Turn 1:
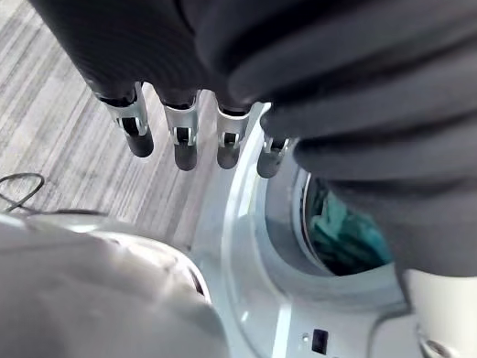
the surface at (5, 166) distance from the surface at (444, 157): 66 cm
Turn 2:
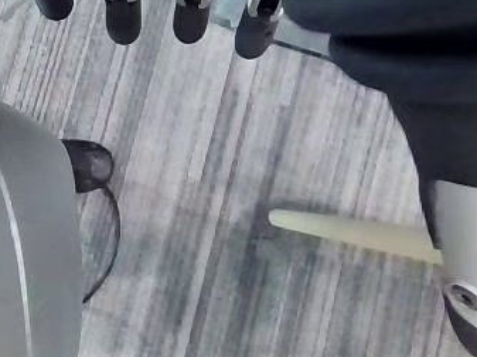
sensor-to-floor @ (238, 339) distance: 57 cm
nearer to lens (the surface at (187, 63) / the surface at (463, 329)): The surface at (463, 329)
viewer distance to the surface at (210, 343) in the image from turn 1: 20 cm
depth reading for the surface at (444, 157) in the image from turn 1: 6 cm
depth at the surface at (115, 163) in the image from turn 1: 59 cm
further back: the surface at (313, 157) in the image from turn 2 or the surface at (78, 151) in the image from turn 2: The surface at (313, 157) in the image from turn 2
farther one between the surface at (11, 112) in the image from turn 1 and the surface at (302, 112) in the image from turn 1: The surface at (11, 112) in the image from turn 1
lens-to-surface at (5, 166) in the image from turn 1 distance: 52 cm
